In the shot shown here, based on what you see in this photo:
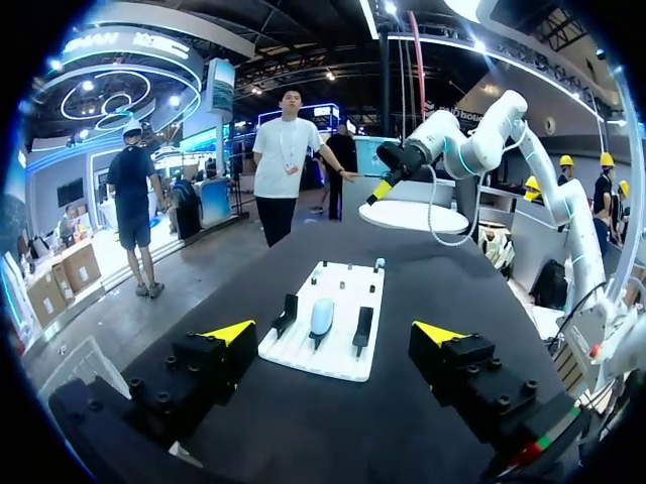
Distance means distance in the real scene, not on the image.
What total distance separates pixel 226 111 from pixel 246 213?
1.881 m

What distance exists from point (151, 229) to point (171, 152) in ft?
7.450

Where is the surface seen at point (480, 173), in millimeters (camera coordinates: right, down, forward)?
(382, -188, 427)

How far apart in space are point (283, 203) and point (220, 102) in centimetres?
257.9

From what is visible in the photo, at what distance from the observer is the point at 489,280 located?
418 mm

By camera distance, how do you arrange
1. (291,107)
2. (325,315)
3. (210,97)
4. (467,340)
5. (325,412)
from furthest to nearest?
(210,97)
(291,107)
(325,315)
(325,412)
(467,340)

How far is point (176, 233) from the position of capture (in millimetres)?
2634

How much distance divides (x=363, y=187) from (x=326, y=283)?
1.212 metres

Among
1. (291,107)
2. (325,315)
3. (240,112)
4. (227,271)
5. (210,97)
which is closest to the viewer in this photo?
(325,315)

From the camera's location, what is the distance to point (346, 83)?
4930 mm

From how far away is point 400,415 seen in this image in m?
0.165

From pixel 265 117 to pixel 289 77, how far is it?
1.479 m

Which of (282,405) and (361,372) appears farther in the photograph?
(361,372)

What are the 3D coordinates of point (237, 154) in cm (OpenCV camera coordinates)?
(-283.5, -275.3, 547.2)

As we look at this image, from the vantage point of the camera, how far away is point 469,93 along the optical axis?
3823 millimetres

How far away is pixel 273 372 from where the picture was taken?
0.228m

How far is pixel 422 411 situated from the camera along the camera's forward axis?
16.5 cm

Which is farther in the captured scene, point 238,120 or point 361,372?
point 238,120

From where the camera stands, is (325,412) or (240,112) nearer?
(325,412)

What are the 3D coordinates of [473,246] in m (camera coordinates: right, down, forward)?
(0.490, -0.001, 0.622)

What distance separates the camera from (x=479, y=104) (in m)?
3.853

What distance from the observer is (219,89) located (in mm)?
2288

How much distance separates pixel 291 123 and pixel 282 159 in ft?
0.964
